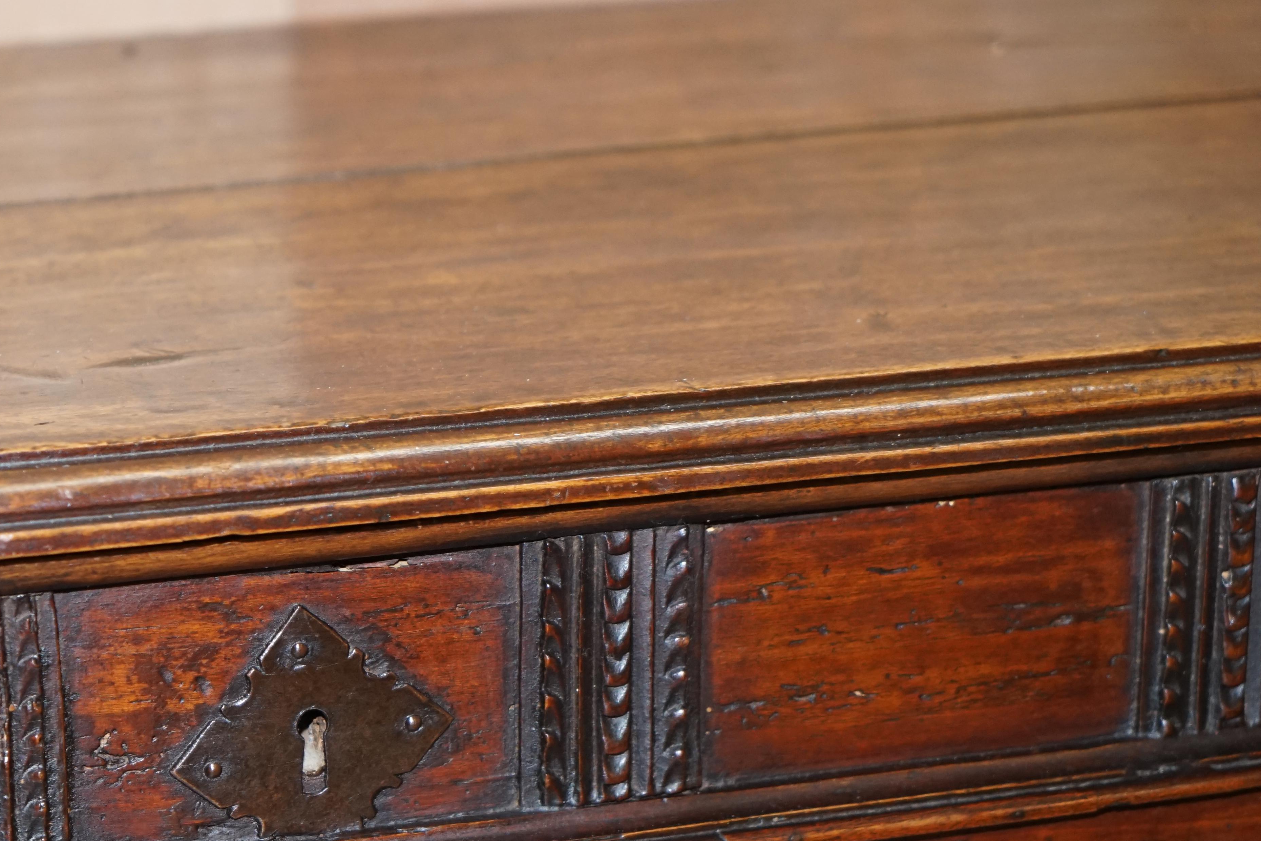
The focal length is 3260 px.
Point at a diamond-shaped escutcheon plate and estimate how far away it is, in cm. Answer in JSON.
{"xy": [304, 750], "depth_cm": 109.6}
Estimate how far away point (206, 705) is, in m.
1.08
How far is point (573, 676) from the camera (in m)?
1.11
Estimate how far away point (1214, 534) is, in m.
1.15
